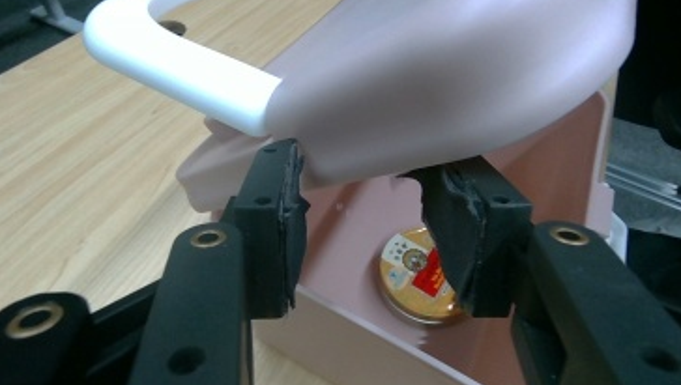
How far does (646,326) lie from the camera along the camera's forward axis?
0.05 m

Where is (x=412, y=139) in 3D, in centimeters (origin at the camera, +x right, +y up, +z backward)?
(1.6, 1.2, -8.9)

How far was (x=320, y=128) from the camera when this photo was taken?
106 millimetres

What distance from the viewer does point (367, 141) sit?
10.5 centimetres

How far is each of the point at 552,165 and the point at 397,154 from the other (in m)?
0.23

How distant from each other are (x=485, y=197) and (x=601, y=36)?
0.04m

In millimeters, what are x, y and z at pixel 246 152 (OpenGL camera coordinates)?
(-31, 13, -131)

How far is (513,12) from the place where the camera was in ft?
0.26

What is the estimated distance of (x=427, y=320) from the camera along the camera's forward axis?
0.27 metres

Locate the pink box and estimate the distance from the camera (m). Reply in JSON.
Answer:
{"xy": [348, 238], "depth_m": 0.322}

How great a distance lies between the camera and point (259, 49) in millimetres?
482

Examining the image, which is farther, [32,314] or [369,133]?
[369,133]

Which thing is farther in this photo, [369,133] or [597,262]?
[369,133]

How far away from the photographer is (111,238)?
0.31 m

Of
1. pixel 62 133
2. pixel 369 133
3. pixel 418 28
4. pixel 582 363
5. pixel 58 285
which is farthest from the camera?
pixel 62 133

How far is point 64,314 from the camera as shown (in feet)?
0.19

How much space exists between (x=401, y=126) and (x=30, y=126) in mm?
431

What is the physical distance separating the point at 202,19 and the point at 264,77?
46.9cm
